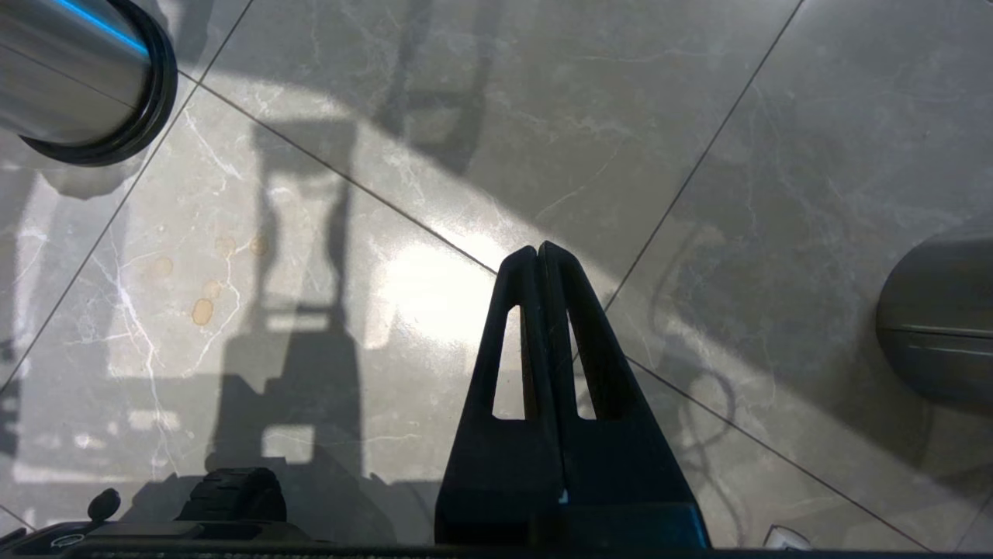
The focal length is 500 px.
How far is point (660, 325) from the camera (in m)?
0.601
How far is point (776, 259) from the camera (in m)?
0.597
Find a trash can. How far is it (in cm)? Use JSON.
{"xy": [935, 297], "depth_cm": 51.7}
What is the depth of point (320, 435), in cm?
61.9
